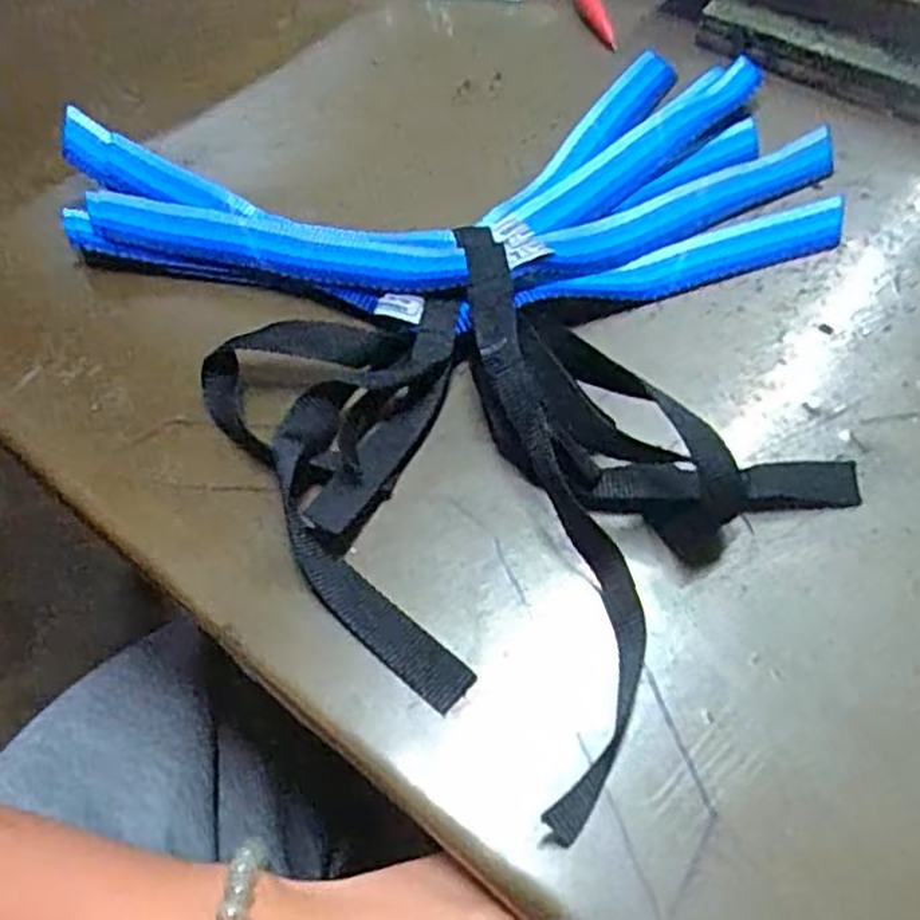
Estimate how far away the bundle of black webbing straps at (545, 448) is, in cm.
29.7
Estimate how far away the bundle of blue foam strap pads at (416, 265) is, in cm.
37.4
